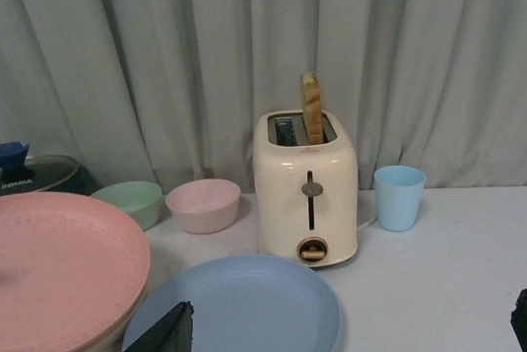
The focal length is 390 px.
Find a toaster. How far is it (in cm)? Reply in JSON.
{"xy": [305, 181], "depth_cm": 45.7}
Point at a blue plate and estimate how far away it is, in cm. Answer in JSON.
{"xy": [268, 315], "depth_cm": 45.2}
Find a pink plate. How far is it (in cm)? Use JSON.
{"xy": [71, 257], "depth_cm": 45.9}
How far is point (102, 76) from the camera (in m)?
0.581
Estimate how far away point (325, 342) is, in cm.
40.4
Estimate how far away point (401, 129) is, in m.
0.634
